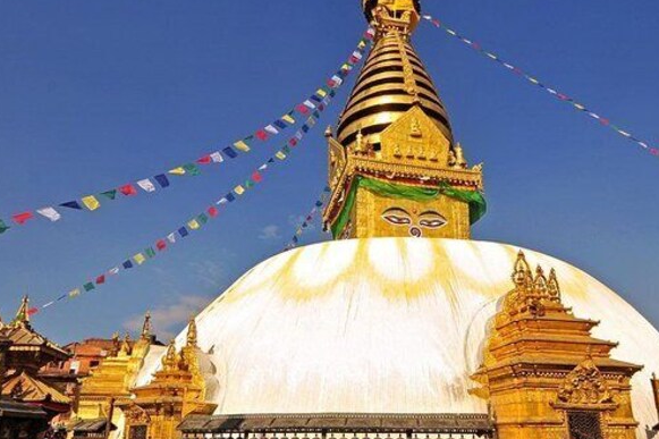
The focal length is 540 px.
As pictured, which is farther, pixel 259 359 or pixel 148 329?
pixel 148 329

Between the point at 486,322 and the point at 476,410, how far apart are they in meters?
2.34

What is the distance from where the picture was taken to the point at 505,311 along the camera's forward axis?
12017 millimetres

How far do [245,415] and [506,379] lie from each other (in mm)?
5762

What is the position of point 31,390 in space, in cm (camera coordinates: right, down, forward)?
(-1416, 816, 2593)

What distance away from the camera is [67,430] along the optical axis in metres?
16.4

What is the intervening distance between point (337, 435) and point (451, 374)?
342cm

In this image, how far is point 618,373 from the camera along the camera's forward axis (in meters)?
11.1

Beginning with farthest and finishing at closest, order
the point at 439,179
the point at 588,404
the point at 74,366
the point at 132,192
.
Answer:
the point at 74,366
the point at 439,179
the point at 132,192
the point at 588,404

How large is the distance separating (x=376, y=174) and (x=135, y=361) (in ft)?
39.4

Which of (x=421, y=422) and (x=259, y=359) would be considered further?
(x=259, y=359)

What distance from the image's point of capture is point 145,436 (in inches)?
526

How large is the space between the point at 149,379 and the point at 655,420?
45.2 feet

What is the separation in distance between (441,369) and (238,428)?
16.4 feet

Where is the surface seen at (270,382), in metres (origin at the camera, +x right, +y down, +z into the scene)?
(-1.45, 4.05, 13.32)

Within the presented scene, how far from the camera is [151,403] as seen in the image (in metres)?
13.2

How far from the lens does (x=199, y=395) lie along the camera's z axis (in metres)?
13.3

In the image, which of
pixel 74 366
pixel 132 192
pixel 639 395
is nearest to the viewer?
pixel 639 395

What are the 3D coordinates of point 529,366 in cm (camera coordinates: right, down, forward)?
(404, 298, 1072)

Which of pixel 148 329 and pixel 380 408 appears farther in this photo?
pixel 148 329

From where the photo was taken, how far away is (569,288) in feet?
51.7

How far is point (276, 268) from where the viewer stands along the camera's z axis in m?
17.8

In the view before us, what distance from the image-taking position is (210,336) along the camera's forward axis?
1560cm
